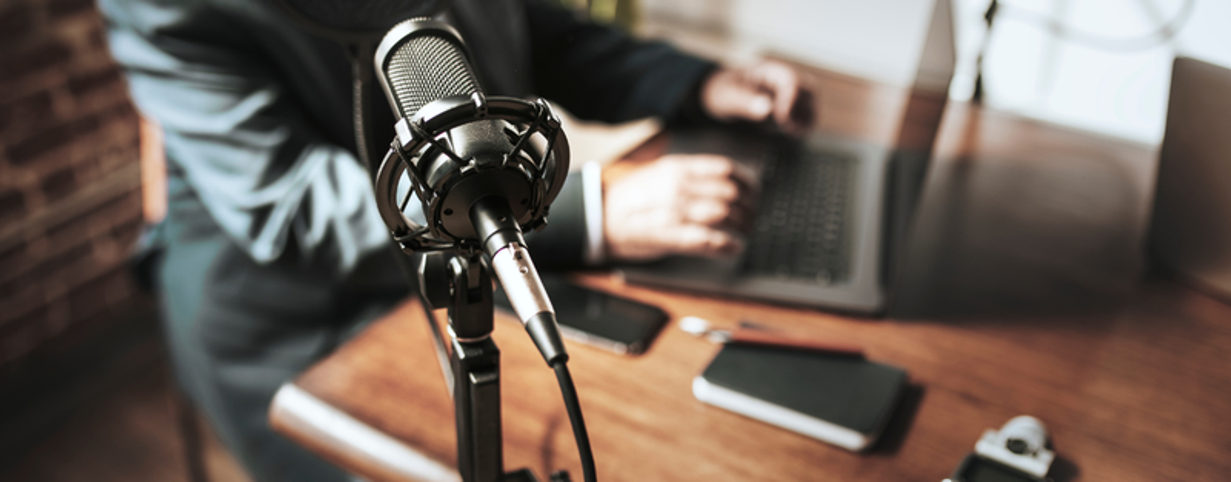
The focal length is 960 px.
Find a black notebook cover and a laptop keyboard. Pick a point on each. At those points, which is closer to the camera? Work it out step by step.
Black notebook cover: at (805, 391), depth ≈ 63.0 cm
Laptop keyboard: at (803, 217), depth ≈ 88.1 cm
Depths: 63.0 < 88.1
Closer: black notebook cover
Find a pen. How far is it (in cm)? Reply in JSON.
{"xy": [767, 338], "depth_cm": 67.0}
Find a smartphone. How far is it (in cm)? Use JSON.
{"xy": [599, 316], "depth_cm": 71.7}
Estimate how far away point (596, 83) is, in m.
1.181
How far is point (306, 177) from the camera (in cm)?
79.2
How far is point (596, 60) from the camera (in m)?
1.185
